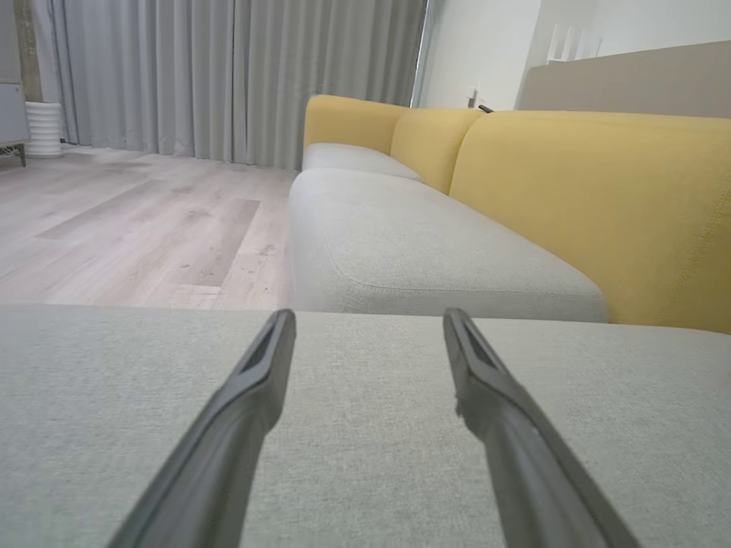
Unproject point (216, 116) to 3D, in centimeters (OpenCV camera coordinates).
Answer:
(-129.0, -136.6, 326.3)

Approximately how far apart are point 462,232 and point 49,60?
3.639 m

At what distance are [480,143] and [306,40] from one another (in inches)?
96.47

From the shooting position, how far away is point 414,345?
1.126 ft

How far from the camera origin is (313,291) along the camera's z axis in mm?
670

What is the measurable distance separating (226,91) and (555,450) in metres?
3.721

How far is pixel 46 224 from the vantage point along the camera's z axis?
1444mm

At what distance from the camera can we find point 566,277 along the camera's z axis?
0.704 meters

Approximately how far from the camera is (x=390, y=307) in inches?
22.50

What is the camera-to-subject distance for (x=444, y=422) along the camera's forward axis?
0.249 meters

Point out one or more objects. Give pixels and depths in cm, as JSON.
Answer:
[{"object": "yellow backrest", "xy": [642, 205], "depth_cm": 70.5}]

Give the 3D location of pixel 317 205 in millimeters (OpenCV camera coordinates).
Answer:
(-122, -177, 966)

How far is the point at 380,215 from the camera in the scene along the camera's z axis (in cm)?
84.6

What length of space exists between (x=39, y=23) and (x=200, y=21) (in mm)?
1134

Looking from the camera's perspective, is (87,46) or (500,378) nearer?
(500,378)

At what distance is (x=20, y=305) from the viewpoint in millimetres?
354

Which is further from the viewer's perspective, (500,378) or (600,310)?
(600,310)

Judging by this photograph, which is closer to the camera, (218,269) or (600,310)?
(600,310)
